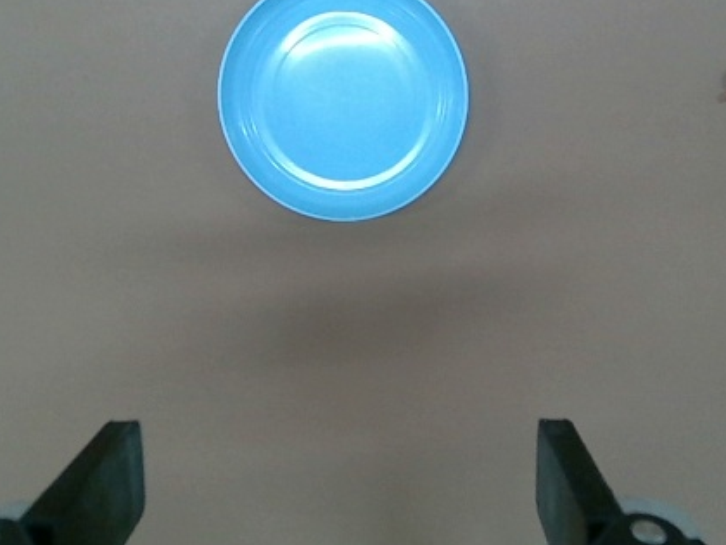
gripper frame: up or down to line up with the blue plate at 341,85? up
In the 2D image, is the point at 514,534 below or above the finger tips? below
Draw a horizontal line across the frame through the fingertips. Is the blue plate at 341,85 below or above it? above
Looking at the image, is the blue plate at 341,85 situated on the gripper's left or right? left
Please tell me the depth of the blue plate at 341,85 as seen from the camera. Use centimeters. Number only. 54.1
